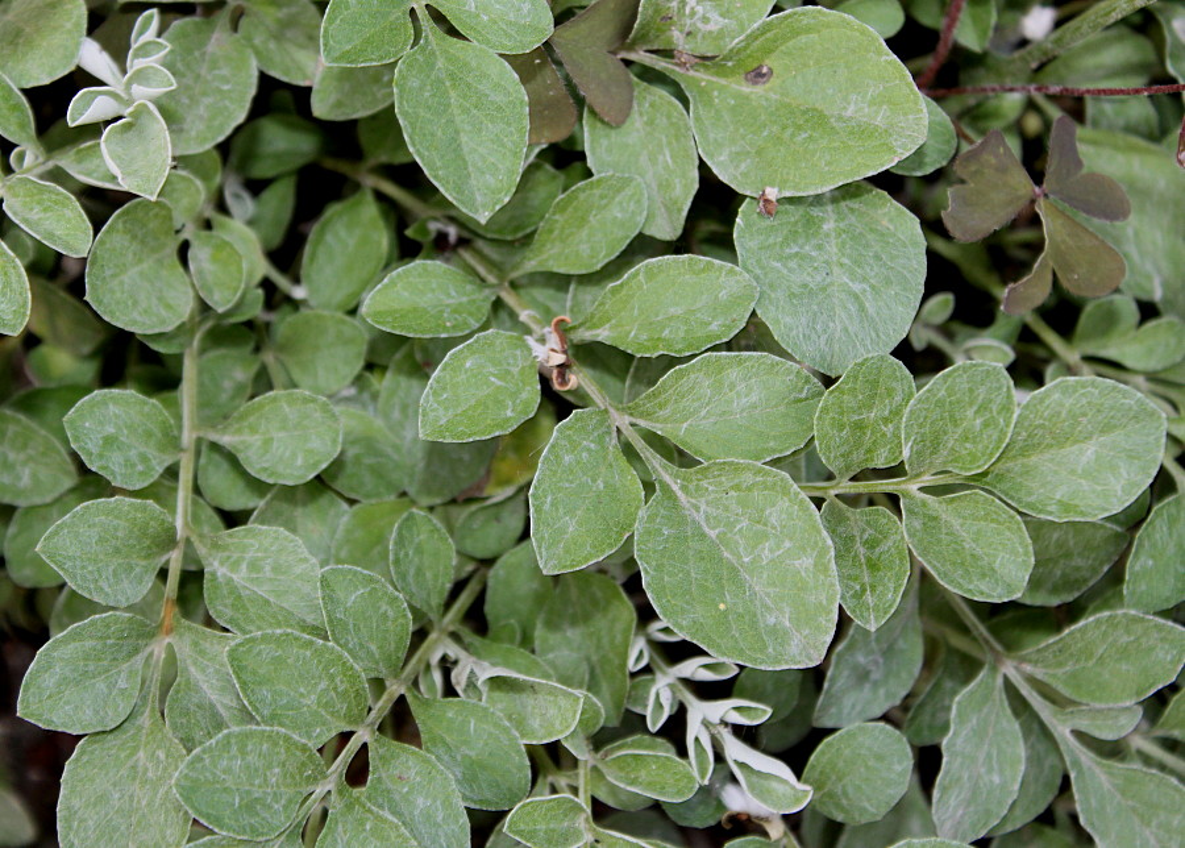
Estimate how far the silvery green leaf at x=801, y=98 lies from the young leaf at x=740, y=565 in the physical scene. (Unit: mm) Digits only.
Answer:
60
Less than 440 millimetres from the camera: is that where the bronze-tinted leaf at x=986, y=190 is?
Answer:
yes
what is distance of the silvery green leaf at x=801, y=98 to the camera
(Unit: mm) Digits only.
Answer:
215
Distance of pixel x=608, y=373 from the lens? (Unit: mm) Digits only.
Answer:
232
Can you tell how far the young leaf at x=740, y=565 is from the camera? (Unit: mm) Digits only.
Answer:
202
What is the Euclidean distance between pixel x=869, y=99 and pixel x=485, y=140? (Unit: mm) Digits only.
Answer:
48
What's the depth to pixel x=485, y=77? (Unit: mm) Digits only.
Answer:
205
